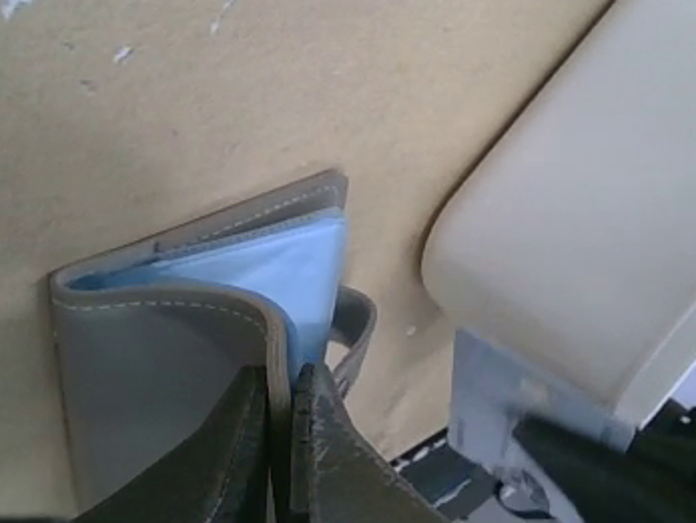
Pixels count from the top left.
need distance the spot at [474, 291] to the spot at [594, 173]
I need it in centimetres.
4.9 centimetres
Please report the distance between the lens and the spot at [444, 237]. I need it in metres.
0.245 metres
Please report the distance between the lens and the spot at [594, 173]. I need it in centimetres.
22.5 centimetres
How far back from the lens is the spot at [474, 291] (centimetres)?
23.5 centimetres
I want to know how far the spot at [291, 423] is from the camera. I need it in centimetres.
11.5 centimetres
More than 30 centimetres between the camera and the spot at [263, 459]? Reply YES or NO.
NO
